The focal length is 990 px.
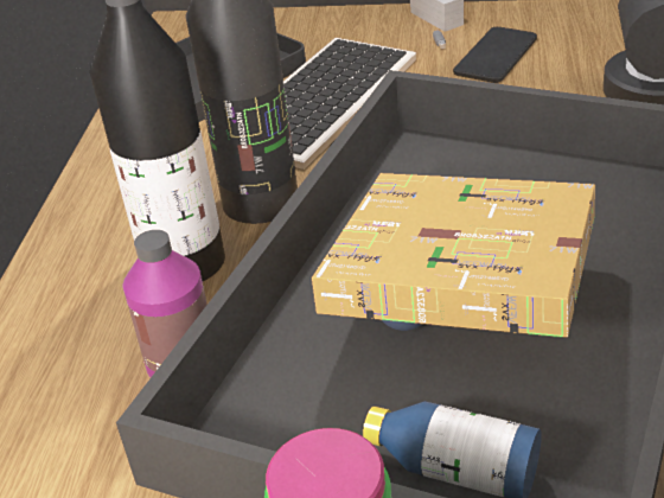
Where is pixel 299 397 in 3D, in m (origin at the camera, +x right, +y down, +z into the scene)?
(-0.029, 0.132, 0.882)

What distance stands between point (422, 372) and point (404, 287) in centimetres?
10.4

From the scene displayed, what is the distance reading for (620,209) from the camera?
1.058m

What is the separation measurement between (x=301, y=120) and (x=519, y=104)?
0.900ft

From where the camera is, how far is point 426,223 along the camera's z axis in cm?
91.8

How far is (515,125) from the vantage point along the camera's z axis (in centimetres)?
116.1

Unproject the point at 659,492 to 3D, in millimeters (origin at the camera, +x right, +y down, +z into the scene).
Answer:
(257, 191, 768)

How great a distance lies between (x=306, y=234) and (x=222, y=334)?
17.7 centimetres

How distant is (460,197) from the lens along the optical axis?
0.956m

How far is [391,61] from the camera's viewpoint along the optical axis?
134.6 cm

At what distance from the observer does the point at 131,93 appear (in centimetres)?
88.8

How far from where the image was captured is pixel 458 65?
52.65 inches

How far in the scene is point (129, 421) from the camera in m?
0.780

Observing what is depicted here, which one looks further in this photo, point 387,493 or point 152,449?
point 152,449

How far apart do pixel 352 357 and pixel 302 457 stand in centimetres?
27.8

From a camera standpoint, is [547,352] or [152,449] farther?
[547,352]
